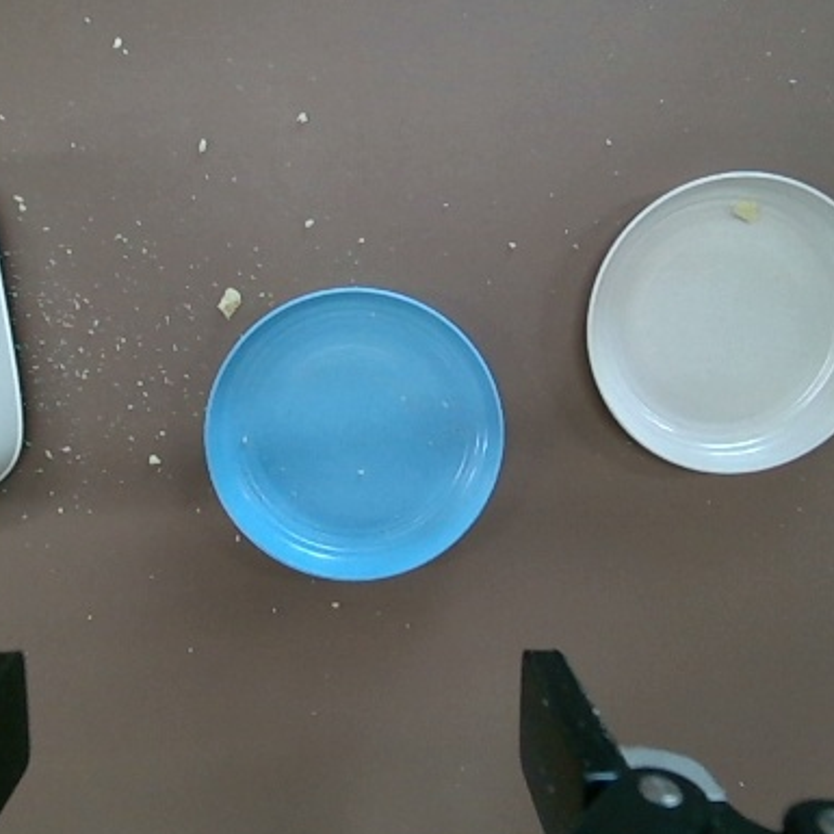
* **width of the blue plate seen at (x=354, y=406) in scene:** 8in
